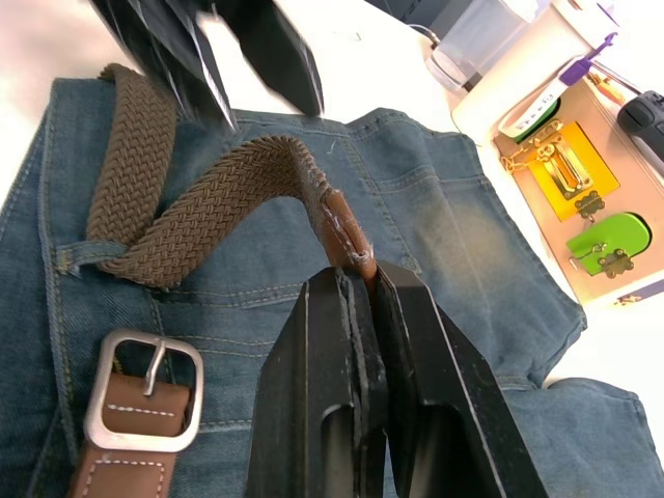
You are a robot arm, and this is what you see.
Quick one: point x=647, y=250 or point x=168, y=255, which is farther out from the camera?
point x=647, y=250
Looking at this photo, what's the depth of point x=80, y=322, in millimetres? No need to be exact. Number only.
160
Compute the depth of point x=54, y=168 in camera coordinates. (in millimetres) No need to be exact. Number only.
192
